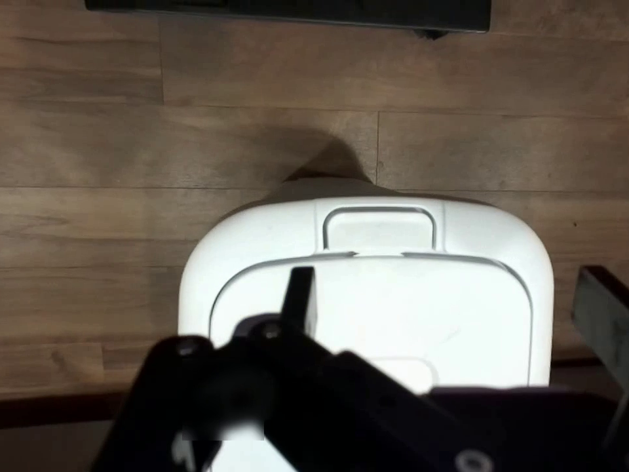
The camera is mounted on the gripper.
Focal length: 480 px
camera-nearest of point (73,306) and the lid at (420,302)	the lid at (420,302)
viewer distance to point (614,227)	94.9 cm
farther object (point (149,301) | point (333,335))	point (149,301)
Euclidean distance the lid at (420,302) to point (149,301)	72.0 cm
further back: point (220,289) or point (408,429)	point (220,289)
